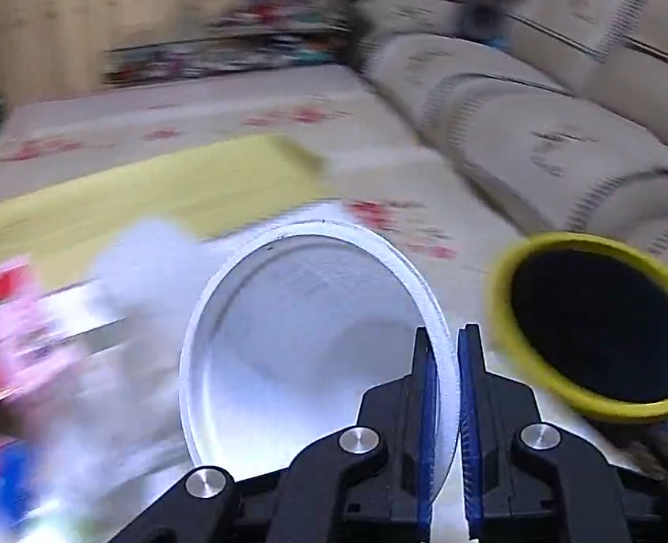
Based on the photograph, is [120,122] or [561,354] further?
[120,122]

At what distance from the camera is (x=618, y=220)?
91.8 centimetres

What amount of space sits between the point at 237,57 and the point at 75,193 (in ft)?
6.930

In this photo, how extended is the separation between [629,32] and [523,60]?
51.3cm

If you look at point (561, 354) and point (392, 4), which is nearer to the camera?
point (561, 354)

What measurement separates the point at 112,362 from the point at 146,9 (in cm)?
266.5

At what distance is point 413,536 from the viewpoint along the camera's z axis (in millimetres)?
69

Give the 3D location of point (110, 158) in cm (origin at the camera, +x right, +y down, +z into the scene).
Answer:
(-81.5, -37.3, 157.6)

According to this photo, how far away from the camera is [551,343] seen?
1.715ft

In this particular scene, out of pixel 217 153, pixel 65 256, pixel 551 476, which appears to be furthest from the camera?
pixel 217 153

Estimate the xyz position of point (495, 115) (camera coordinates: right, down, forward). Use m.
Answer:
(0.455, -0.449, 1.292)

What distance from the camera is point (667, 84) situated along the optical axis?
3.895 feet

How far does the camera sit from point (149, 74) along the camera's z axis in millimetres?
2181

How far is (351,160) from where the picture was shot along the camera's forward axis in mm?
1562

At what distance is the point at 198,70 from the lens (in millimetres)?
2196

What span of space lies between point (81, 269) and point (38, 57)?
2610 mm

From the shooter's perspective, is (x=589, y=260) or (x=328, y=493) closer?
(x=328, y=493)

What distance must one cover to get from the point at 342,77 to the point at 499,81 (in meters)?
0.957

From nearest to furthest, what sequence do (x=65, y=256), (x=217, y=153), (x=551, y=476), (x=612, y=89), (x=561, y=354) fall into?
(x=551, y=476) < (x=65, y=256) < (x=217, y=153) < (x=561, y=354) < (x=612, y=89)

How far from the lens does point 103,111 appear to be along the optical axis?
6.324 feet

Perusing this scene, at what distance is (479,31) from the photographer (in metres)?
1.878

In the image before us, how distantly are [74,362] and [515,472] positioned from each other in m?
0.249

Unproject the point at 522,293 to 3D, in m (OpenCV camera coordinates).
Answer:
(0.191, 0.024, 0.469)
